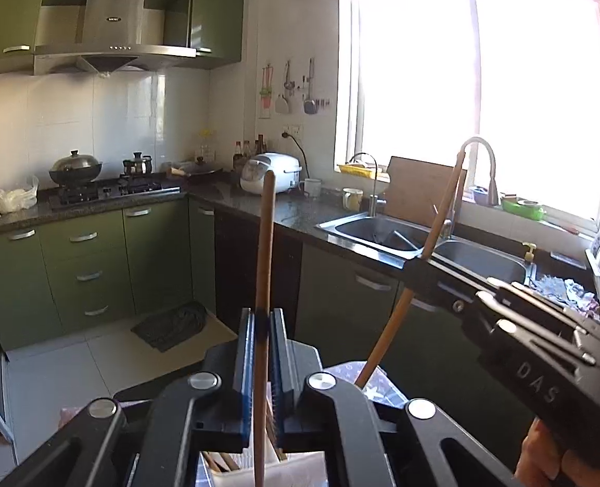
1. Estimate how far from the lens the surface at <90, 465> is. [cm]
4 cm.
2. How far is the rice cooker located at <285, 167> away from the surface at <0, 107> (cm)?
178 cm.
